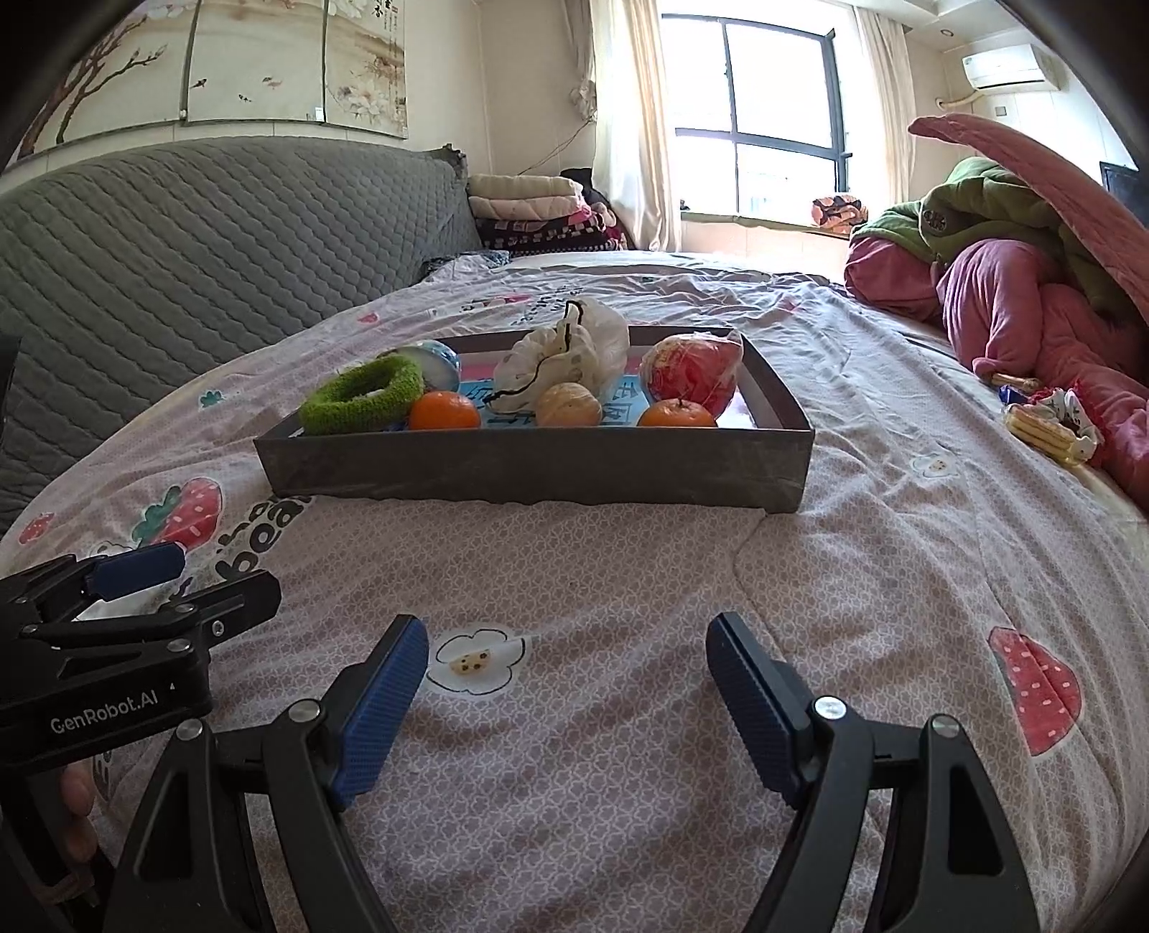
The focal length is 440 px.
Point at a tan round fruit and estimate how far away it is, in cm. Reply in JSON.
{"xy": [569, 405], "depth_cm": 22.2}
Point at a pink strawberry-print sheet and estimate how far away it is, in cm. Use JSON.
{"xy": [898, 575], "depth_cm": 13.0}
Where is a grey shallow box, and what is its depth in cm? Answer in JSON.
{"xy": [532, 469], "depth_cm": 19.1}
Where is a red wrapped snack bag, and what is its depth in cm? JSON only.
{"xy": [691, 372], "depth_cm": 20.9}
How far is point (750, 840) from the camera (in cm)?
7.6
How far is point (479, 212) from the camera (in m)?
1.659
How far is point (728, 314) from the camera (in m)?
0.537
